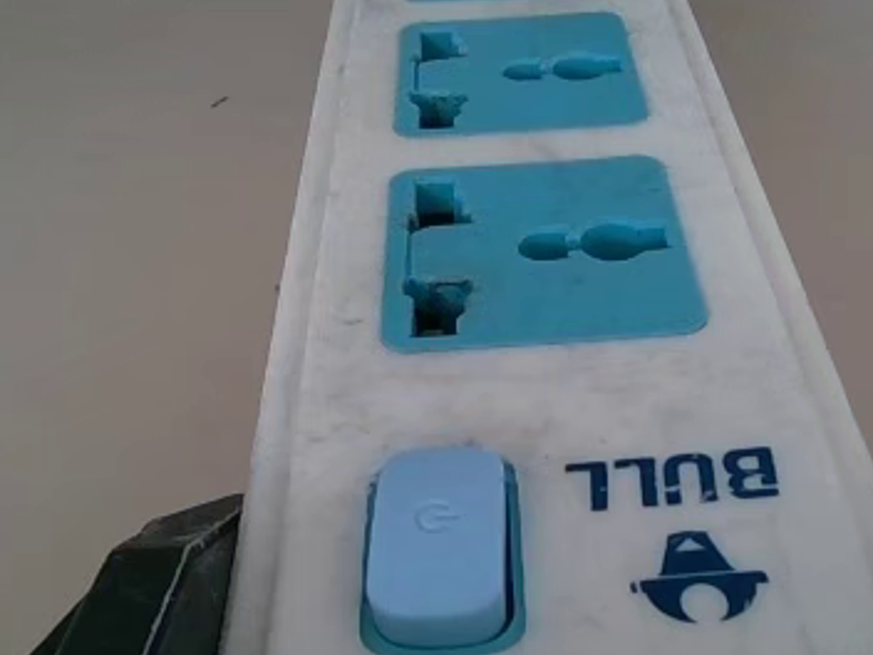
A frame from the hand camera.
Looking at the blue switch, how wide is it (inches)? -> 0.5 in.
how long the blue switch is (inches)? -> 0.7 in.
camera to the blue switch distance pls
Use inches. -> 3.0 in.
